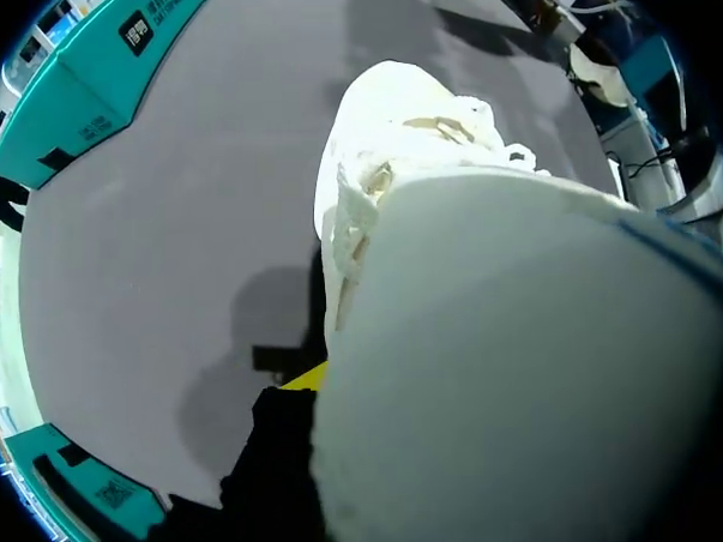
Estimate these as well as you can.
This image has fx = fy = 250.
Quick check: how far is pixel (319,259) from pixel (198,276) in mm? 87 millimetres.
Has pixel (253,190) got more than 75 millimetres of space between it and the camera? Yes.
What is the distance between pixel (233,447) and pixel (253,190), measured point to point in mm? 193 millimetres.
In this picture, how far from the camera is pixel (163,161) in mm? 152 millimetres.
